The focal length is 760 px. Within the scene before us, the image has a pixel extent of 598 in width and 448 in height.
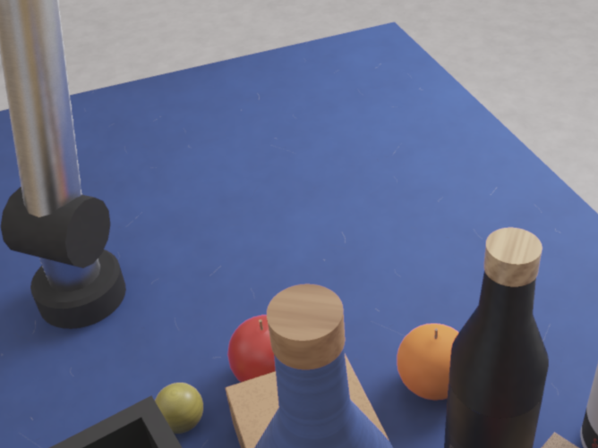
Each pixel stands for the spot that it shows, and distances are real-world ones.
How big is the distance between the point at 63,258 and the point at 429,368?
322 mm

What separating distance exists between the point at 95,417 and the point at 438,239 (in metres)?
0.37

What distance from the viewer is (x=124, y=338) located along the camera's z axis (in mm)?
702

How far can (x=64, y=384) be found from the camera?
2.186ft

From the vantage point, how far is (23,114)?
61.3 centimetres

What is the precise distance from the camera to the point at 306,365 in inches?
11.64

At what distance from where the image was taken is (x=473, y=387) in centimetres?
46.4

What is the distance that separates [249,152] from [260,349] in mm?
360

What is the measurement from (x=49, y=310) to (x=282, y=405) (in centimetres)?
43.7

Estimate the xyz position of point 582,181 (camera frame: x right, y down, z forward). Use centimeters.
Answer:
(74.9, -11.4, 200.4)

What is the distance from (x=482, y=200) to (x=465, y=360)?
1.236ft

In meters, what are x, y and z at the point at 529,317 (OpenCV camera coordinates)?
(0.133, 0.054, 0.441)

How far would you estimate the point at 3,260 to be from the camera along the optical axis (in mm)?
799

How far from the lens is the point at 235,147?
36.45 inches

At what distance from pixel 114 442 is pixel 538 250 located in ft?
0.94

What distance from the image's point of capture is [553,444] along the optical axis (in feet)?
1.73

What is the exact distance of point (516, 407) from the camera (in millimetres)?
465

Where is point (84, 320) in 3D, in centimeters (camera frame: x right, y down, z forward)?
(-19.7, 8.9, 70.7)
